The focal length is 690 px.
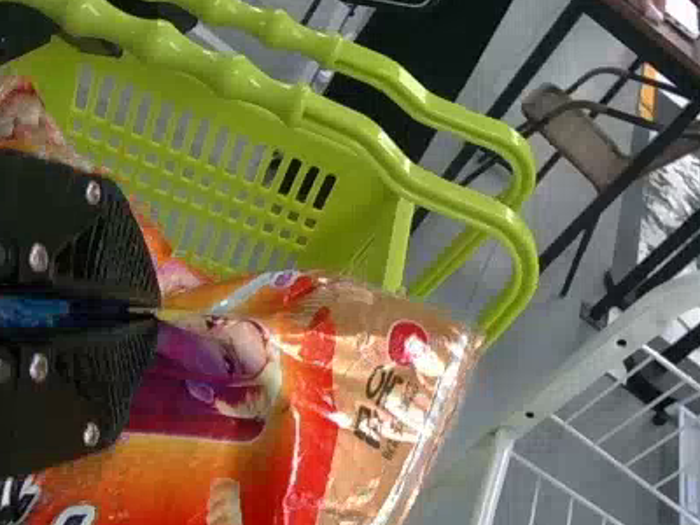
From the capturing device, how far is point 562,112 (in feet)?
7.128

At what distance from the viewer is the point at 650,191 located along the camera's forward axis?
337.1 cm

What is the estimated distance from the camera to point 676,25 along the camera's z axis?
1376 mm

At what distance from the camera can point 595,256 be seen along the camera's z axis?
8.880ft

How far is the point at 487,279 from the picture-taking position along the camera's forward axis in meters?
2.309

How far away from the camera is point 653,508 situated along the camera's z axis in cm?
191.9

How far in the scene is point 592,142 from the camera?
84.12 inches

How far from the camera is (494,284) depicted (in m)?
2.313

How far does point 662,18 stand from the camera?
4.413 ft
